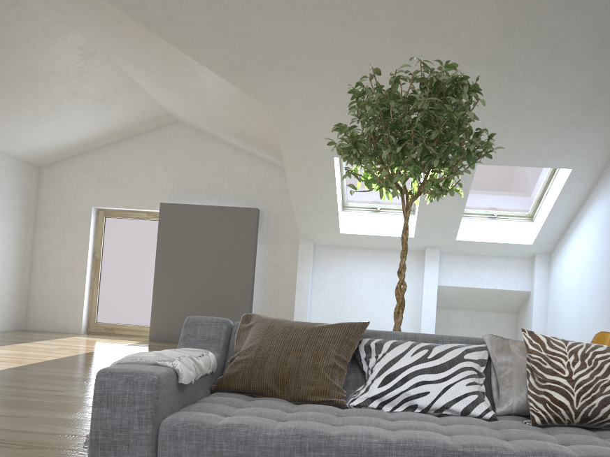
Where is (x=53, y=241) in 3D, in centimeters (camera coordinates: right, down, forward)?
(-425, 23, 1073)

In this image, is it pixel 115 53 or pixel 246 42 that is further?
pixel 115 53

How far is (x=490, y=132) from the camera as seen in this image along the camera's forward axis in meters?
6.54

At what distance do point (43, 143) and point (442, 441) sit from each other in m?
9.60

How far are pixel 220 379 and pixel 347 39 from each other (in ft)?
13.3

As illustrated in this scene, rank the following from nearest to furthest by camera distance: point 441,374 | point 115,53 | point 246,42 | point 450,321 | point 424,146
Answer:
point 441,374 < point 424,146 < point 246,42 < point 115,53 < point 450,321

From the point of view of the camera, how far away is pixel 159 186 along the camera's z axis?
10.6m

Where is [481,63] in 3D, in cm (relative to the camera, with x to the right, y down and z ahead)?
(161, -149, 571)

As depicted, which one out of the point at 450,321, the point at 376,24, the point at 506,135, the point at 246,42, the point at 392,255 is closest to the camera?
the point at 376,24

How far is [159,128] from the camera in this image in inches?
423

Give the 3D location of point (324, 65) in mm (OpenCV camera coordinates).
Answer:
(192, -1530, 5989)

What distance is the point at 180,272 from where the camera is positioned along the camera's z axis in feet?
33.0

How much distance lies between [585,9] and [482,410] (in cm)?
411

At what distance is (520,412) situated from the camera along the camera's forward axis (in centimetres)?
222

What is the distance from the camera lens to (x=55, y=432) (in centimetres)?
328

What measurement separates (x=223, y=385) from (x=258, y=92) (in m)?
4.53

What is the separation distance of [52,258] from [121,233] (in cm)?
121

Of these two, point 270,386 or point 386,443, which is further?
point 270,386

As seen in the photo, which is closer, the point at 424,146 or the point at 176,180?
the point at 424,146

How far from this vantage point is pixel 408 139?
2962 mm

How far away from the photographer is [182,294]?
10013 millimetres

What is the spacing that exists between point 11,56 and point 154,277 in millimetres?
3911

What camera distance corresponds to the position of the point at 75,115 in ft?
30.9
